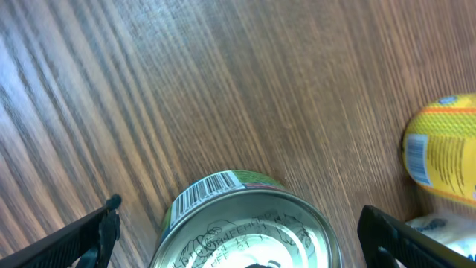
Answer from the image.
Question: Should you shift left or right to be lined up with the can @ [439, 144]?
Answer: Right, I think.

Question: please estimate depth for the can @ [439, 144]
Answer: 0.120 m, roughly.

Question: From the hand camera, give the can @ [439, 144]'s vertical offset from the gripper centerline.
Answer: Go 0.015 m up.

